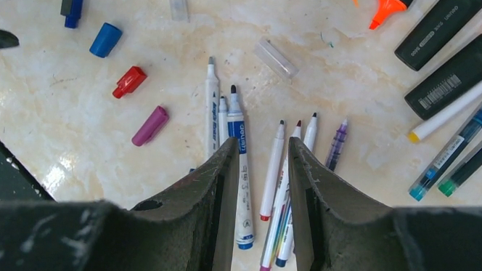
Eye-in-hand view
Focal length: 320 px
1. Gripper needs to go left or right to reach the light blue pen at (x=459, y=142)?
right
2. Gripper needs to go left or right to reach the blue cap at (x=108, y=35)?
left
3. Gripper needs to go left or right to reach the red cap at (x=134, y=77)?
left
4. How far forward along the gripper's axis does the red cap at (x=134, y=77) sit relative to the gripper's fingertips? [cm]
12.1
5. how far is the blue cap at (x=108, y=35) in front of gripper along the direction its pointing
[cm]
15.3
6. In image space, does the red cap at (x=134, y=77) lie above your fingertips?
yes
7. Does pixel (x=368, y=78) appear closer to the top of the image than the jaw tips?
yes
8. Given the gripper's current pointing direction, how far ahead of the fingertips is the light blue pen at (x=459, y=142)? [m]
0.049
